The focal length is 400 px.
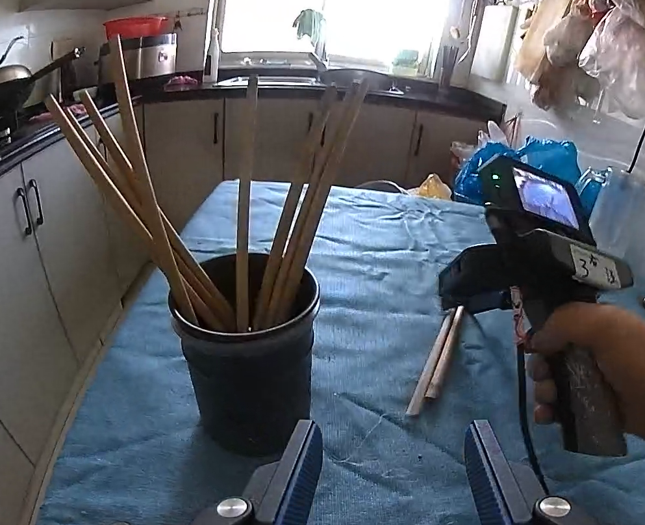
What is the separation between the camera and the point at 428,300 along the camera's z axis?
38.3 centimetres

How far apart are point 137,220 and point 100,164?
3.5 centimetres

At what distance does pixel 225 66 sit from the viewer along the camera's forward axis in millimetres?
1838

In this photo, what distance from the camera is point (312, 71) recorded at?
5.781ft

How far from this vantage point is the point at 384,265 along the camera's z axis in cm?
43.6

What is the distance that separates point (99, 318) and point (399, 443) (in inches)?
52.07

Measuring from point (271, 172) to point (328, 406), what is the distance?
1385 millimetres

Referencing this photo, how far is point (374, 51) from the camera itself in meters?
1.827

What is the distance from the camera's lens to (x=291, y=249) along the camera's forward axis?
0.219 m

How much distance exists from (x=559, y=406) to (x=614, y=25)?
2.704 feet

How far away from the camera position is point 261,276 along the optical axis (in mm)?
238

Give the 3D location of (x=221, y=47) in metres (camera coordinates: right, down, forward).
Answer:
(-0.573, -1.141, 1.851)

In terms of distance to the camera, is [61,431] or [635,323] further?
[61,431]

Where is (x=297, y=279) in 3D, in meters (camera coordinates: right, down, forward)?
(-0.014, 0.009, 0.221)

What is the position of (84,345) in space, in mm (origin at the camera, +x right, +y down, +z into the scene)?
(-807, 232, 1145)

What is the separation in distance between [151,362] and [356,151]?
1.340m

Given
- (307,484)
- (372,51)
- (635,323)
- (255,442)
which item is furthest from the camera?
(372,51)

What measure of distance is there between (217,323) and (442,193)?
0.824 meters

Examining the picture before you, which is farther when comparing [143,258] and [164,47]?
[143,258]

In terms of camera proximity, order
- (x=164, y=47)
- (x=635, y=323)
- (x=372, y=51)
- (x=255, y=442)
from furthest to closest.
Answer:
(x=372, y=51) > (x=164, y=47) > (x=255, y=442) > (x=635, y=323)

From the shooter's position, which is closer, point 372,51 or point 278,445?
point 278,445

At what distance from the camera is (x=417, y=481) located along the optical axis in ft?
0.693

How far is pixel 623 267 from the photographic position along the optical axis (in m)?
0.195
